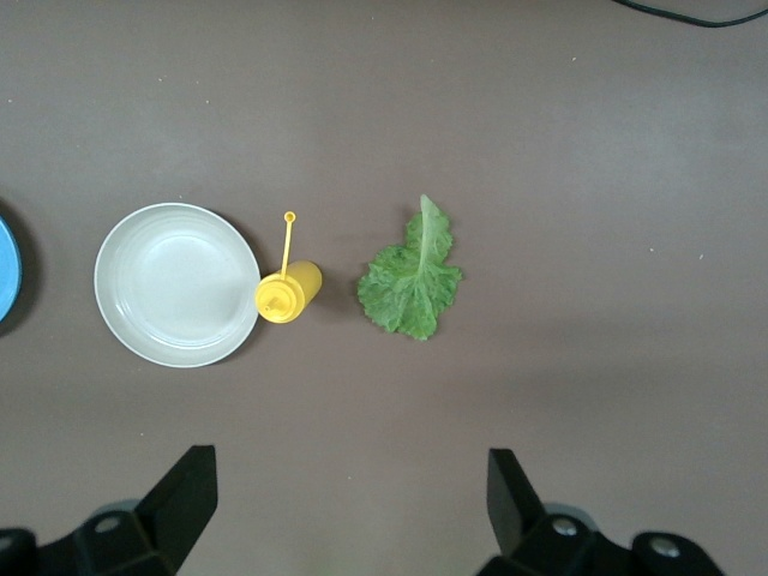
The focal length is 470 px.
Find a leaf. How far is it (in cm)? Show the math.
Position in the image: (406, 288)
Edges: (380, 326), (450, 234)
Apparent span = sqrt((450 - 380)^2 + (326 - 234)^2) = 116 px
Physical span ≈ 13.9 cm
Depth = focal length * physical span / apparent span = 470 * 13.9 / 116 = 56.3 cm
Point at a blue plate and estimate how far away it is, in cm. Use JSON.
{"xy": [9, 251], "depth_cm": 53.9}
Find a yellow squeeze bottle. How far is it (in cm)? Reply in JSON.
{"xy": [286, 291], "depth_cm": 42.2}
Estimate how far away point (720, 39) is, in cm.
53.7
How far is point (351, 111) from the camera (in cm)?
54.2
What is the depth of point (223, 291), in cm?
56.8
